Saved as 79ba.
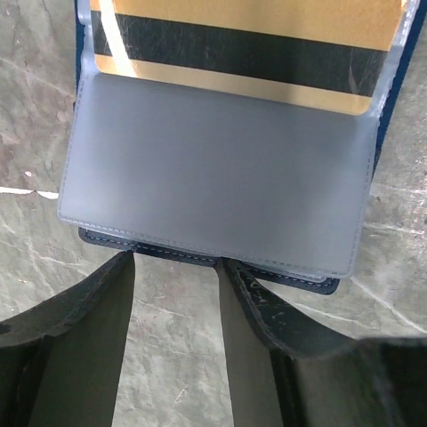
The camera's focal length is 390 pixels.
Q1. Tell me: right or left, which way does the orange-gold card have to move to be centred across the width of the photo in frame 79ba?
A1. Left

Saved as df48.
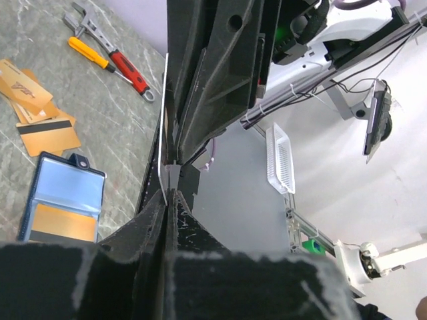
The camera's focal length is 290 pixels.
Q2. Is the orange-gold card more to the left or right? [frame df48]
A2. Left

